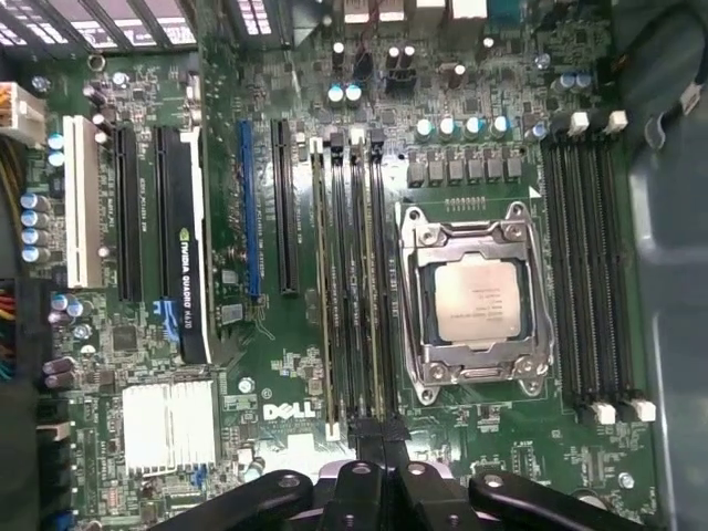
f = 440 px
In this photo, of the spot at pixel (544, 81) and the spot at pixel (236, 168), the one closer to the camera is the spot at pixel (236, 168).
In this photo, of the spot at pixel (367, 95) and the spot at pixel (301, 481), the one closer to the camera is the spot at pixel (301, 481).
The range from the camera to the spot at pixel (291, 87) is 235 millimetres.
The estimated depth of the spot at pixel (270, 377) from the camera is 226 millimetres.
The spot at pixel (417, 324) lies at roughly 227 millimetres from the camera.
